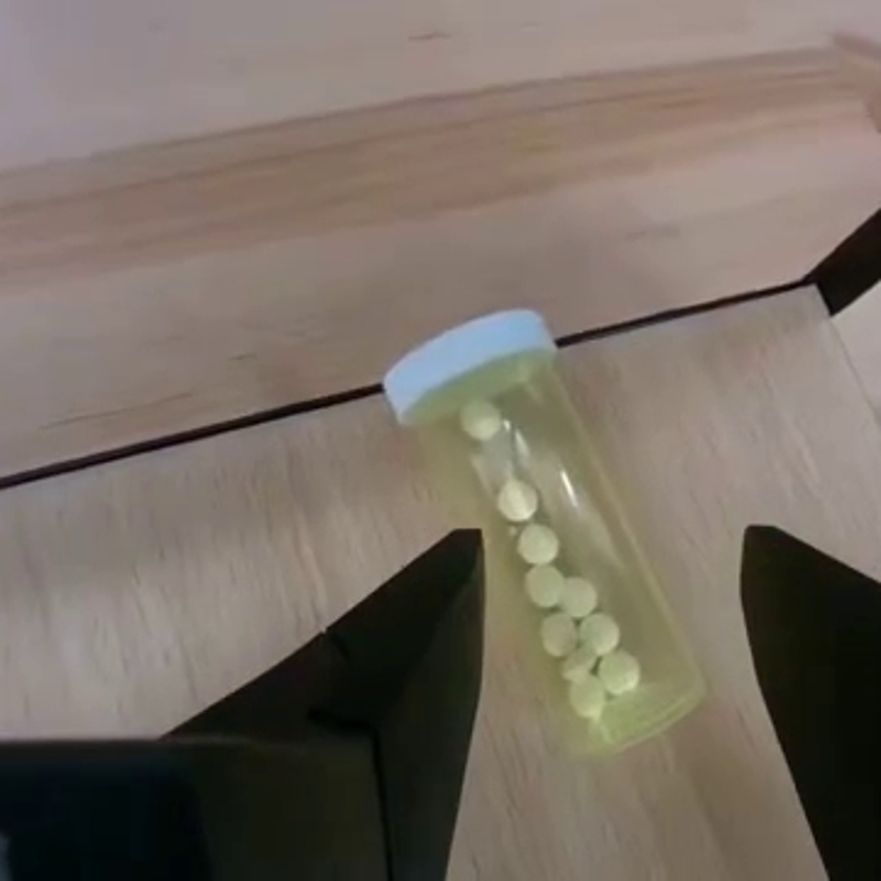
How far apart are the jaw tips and the yellow-green medicine bottle near (556,583)? Answer in a sentence.
=> The separation between the fingertips and the yellow-green medicine bottle near (556,583) measures 0.8 inches.
